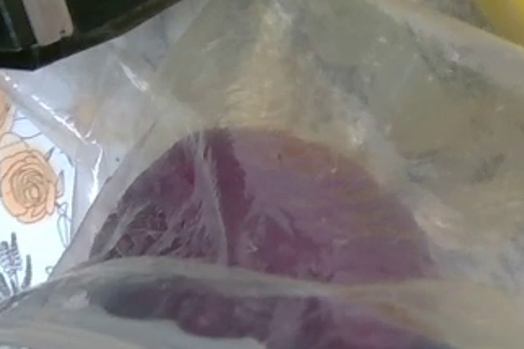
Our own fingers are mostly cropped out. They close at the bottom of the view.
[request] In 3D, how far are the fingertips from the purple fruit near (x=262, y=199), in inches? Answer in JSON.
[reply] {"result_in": 1.3}
